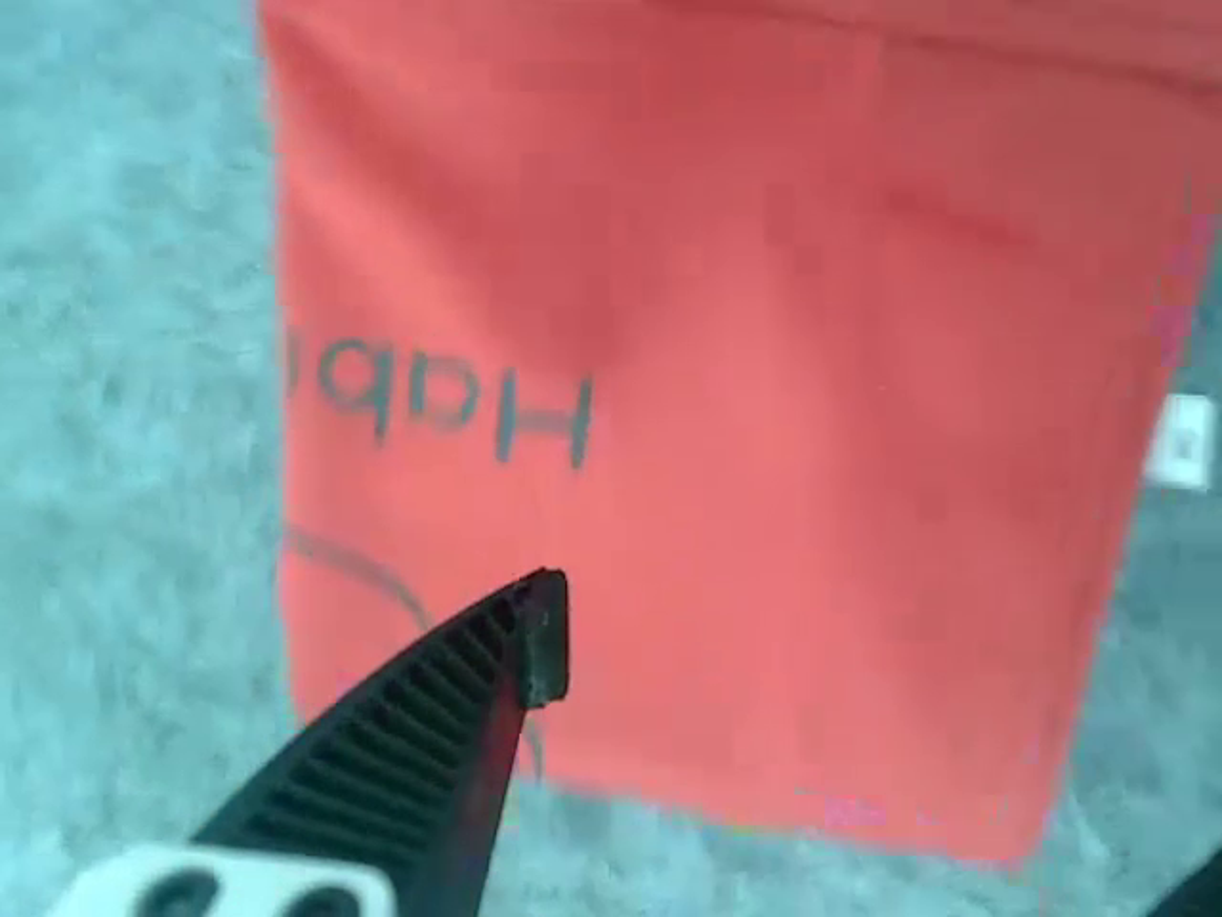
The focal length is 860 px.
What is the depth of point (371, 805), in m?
0.086
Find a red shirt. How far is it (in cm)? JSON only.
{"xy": [764, 287], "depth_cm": 15.8}
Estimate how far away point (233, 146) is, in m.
0.161
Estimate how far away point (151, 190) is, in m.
0.166
